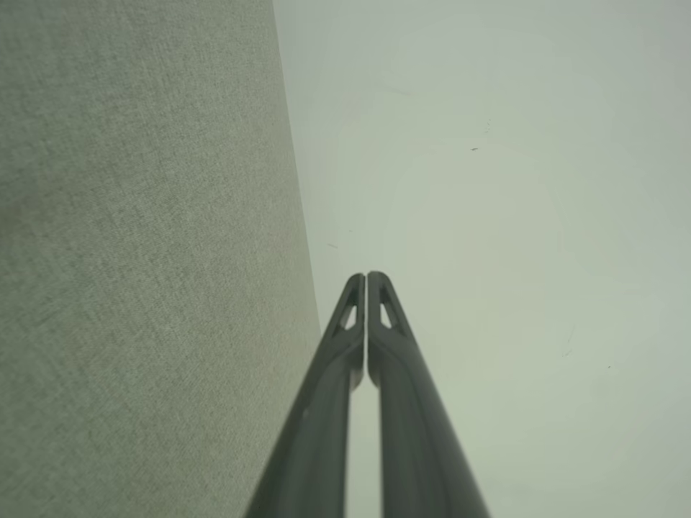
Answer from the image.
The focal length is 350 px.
- sensor-to-spot at pixel (118,480) distance (centimeters): 17
- farther from viewpoint the spot at pixel (222,479) vs the spot at pixel (71,219): spot at pixel (222,479)
- spatial distance the spot at pixel (222,479) to the spot at pixel (58,148) (centimeters): 25
